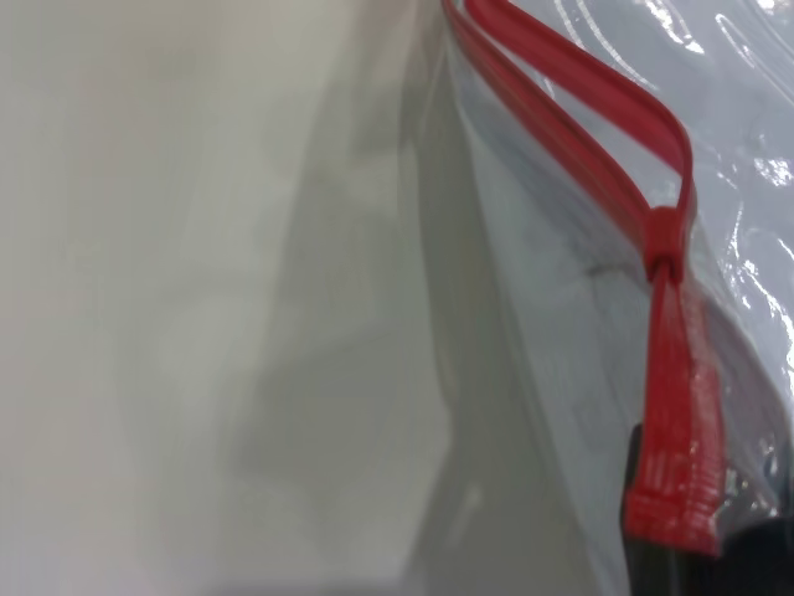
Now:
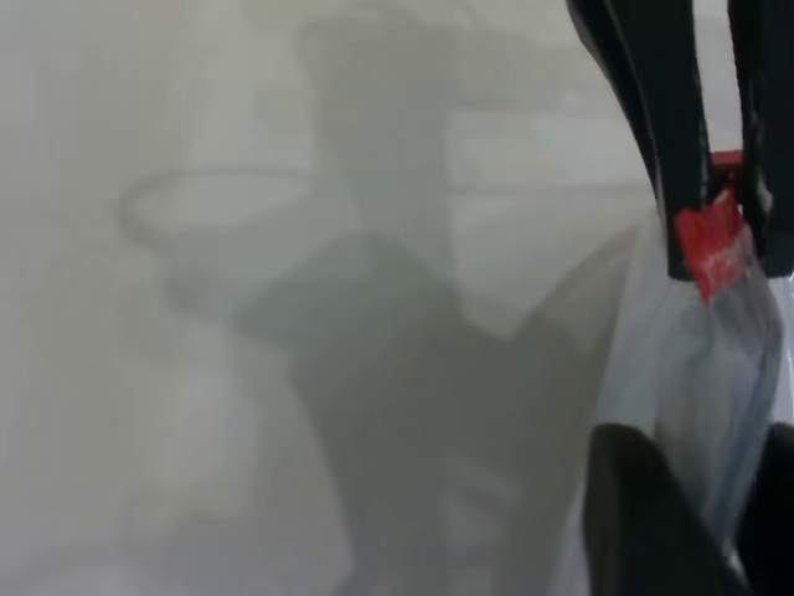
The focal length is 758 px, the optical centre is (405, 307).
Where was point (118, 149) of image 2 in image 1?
out of view
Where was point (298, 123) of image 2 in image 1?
out of view
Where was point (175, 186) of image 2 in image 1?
out of view
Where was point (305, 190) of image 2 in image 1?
out of view
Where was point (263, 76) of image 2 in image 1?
out of view
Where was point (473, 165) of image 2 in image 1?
out of view
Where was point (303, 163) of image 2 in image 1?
out of view
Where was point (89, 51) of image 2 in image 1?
out of view
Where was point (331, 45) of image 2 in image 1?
out of view
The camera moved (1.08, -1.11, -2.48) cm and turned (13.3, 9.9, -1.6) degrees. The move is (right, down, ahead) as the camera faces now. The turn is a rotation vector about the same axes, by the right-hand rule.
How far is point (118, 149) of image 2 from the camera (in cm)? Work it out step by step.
Same point in image 1: out of view, so can't triangulate
Depth ≈ 28.6 cm
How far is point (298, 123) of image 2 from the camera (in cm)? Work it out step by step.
Same point in image 1: out of view, so can't triangulate
Depth ≈ 31.8 cm
